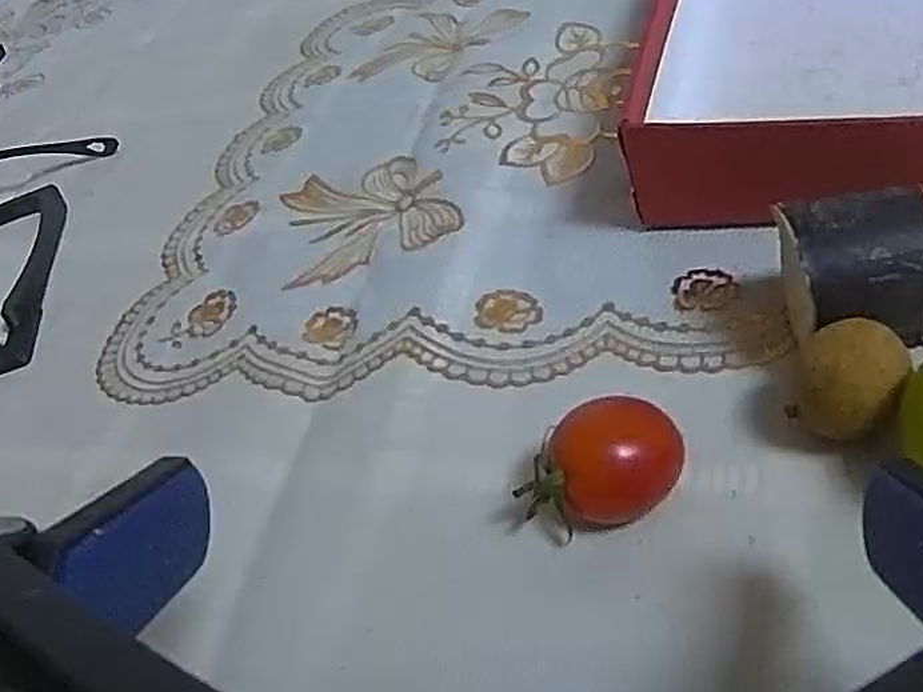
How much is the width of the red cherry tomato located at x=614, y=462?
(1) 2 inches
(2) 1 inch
(2) 1 inch

